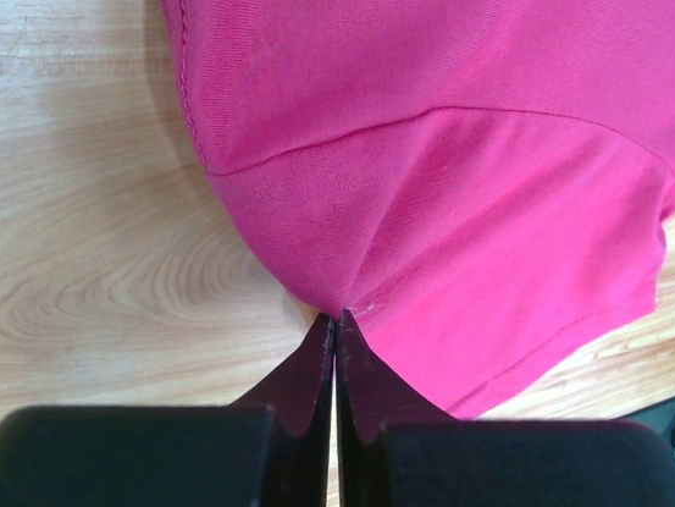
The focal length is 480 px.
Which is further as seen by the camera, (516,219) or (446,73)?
(516,219)

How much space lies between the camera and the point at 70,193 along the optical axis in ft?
0.397

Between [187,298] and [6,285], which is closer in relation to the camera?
[6,285]

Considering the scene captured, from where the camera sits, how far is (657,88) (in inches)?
7.03

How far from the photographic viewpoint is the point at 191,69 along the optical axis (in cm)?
11.4

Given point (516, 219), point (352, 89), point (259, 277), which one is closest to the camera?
point (352, 89)

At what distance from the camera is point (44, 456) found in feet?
0.102

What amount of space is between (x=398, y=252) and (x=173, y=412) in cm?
13.6

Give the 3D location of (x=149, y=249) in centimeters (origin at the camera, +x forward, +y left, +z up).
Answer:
(13.6, 5.4, 0.1)

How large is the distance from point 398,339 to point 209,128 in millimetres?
113

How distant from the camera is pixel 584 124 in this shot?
17.4 cm

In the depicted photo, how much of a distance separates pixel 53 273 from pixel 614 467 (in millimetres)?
138

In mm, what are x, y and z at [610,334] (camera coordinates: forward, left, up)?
(265, -154, -45)

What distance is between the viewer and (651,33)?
0.538 ft

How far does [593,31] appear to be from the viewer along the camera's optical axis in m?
0.155

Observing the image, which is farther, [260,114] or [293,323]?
[293,323]

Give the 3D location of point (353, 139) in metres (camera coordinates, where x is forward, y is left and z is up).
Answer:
(0.140, -0.005, 0.033)

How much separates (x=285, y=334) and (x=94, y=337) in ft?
0.204

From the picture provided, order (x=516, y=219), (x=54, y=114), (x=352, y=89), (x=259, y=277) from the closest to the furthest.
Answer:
(x=54, y=114)
(x=352, y=89)
(x=259, y=277)
(x=516, y=219)

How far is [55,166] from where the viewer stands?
117 mm

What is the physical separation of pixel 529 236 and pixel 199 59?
0.464ft

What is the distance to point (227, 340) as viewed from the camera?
16.4 cm

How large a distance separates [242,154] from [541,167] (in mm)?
111
